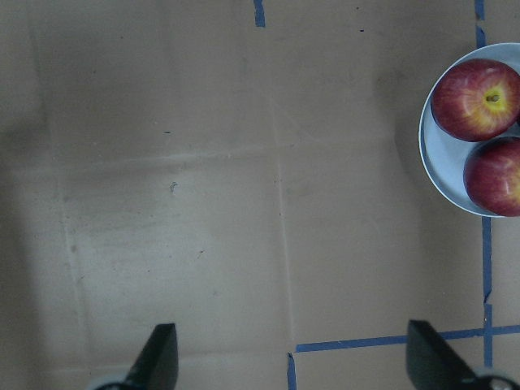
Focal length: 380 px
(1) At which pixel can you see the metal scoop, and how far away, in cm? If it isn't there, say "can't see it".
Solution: can't see it
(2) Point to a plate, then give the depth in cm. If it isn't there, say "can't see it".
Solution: x=435, y=155, 41.1 cm
